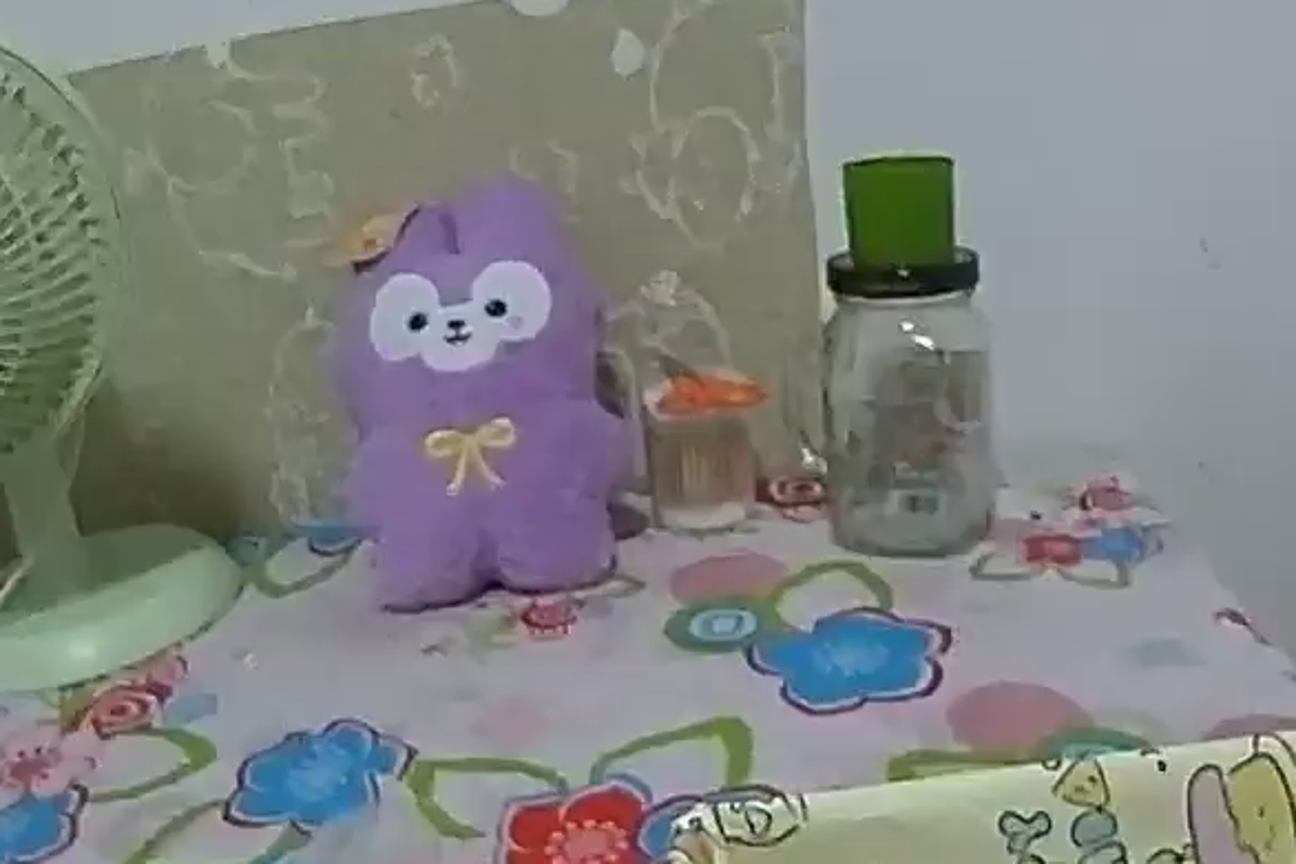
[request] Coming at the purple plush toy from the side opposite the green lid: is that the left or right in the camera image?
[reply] left
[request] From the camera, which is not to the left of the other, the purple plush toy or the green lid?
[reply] the green lid
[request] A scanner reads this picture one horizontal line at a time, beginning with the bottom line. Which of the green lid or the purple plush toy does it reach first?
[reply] the purple plush toy
